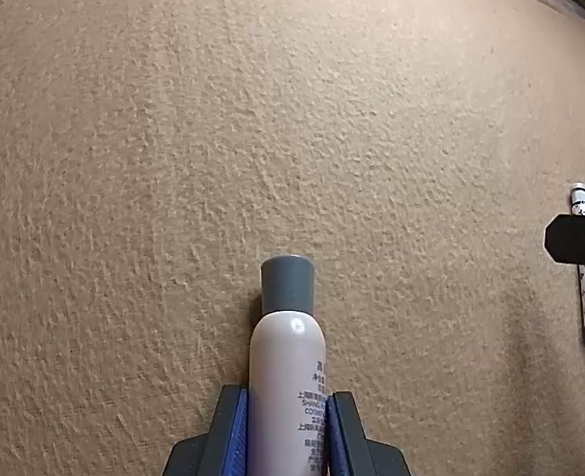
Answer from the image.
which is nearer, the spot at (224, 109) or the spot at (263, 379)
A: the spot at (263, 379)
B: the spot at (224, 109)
A: the spot at (263, 379)

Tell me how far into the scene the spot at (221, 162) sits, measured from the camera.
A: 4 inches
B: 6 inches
B: 6 inches

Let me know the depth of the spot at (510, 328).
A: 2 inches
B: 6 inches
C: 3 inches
B: 6 inches

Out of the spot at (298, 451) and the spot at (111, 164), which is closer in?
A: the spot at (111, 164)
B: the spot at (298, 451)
B: the spot at (298, 451)

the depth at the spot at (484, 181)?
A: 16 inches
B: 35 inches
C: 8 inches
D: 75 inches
C: 8 inches

